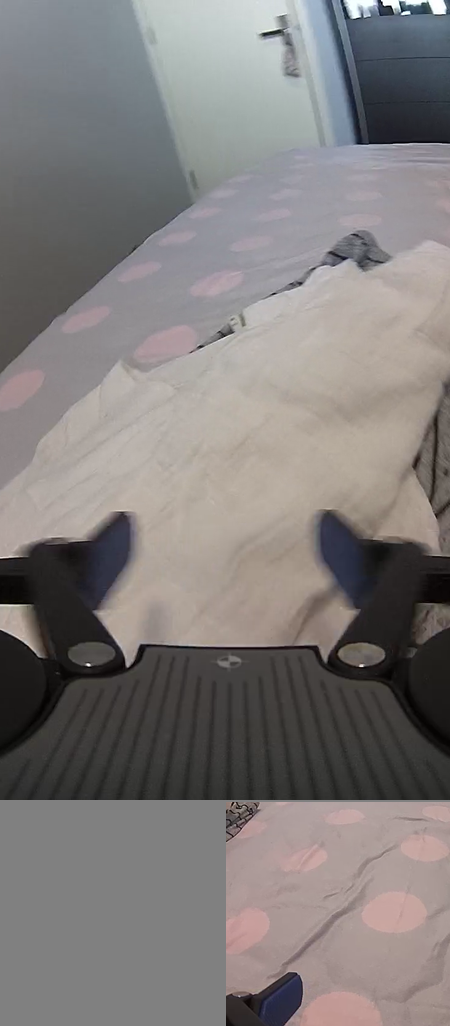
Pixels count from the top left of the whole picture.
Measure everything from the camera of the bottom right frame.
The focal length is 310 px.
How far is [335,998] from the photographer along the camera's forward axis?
10.94 inches

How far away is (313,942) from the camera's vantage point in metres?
0.330

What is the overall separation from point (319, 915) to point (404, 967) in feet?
0.387

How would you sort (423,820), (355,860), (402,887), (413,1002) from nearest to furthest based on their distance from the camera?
(413,1002)
(402,887)
(355,860)
(423,820)

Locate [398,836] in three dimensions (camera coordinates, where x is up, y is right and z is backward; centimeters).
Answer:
(12.4, 9.4, -47.8)

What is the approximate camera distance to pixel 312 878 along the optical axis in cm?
41.3

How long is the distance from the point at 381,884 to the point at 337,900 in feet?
0.201

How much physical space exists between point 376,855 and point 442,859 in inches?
3.76

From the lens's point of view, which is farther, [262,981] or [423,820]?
[423,820]

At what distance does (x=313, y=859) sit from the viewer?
0.451m

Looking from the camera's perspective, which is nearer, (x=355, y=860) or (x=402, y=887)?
(x=402, y=887)

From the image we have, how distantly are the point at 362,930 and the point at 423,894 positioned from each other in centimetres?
9.3

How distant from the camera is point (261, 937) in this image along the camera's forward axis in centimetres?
34.5

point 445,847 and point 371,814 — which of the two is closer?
point 445,847

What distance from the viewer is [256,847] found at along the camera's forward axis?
1.639ft

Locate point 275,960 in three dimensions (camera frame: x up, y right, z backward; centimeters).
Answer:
(-4.7, -6.5, -31.8)

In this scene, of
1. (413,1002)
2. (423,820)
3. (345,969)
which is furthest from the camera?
(423,820)

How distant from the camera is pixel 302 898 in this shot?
0.387 metres

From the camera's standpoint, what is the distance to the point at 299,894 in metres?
0.391

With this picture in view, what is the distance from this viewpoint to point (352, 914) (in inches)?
13.98

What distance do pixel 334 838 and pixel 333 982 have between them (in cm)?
27.2

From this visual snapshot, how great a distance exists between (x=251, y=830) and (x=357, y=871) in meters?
0.252

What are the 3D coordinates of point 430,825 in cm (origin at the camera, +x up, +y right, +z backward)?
(15.1, 15.3, -49.7)
